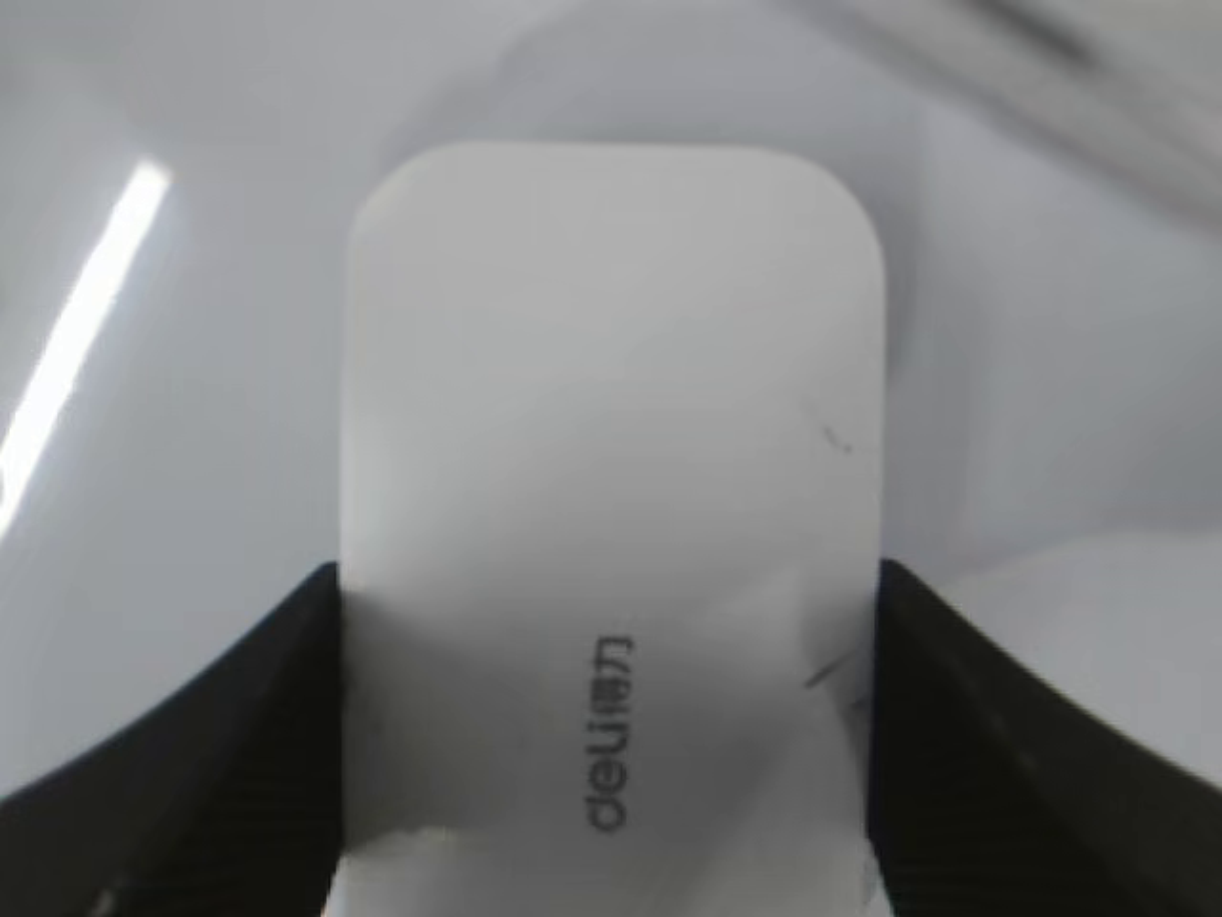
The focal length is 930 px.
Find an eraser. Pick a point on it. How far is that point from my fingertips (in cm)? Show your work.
Where the fingertips would meet: pixel (606, 620), depth ≈ 12.1 cm
Eraser: pixel (611, 499), depth ≈ 10.4 cm
Ahead = object depth - fingertip depth = 10.4 - 12.1 = -1.7 cm
Right of the fingertips ≈ 0.1 cm
Down from the fingertips ≈ -1.7 cm
Total distance = sqrt(ahead^2 + right^2 + down^2) = sqrt((-1.7)^2 + 0.1^2 + (-1.7)^2) = 2.4 cm
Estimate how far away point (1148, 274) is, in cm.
12.1
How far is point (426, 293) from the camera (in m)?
0.103
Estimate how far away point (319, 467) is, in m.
0.131
